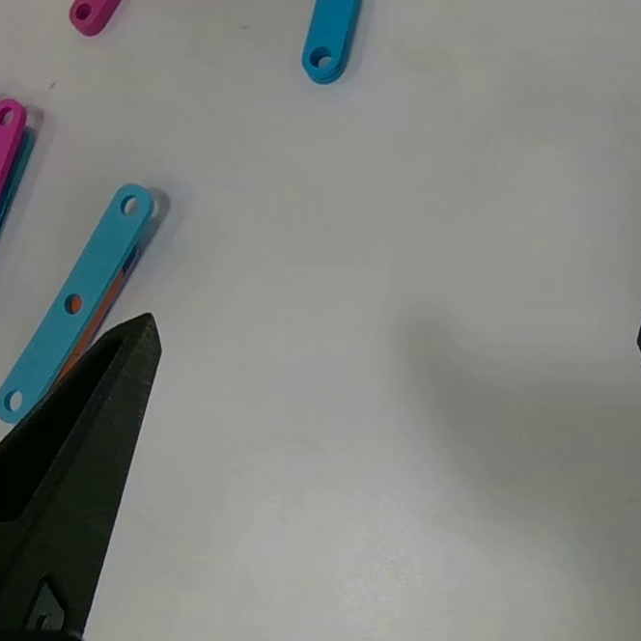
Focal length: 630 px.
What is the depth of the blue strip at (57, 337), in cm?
27.4
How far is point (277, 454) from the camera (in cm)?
24.9
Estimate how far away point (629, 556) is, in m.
0.211
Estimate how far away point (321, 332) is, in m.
0.253
